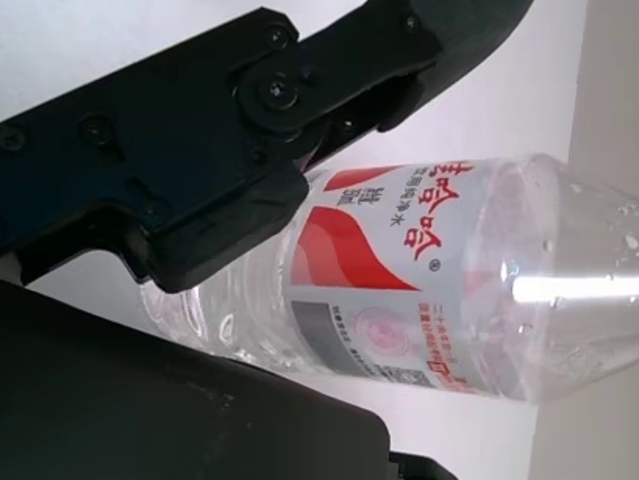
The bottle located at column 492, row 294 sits 12 cm from the camera.
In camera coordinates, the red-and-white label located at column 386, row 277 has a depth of 13 cm.
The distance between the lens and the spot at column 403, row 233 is 13 cm.
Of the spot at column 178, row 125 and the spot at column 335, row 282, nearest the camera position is the spot at column 178, row 125.
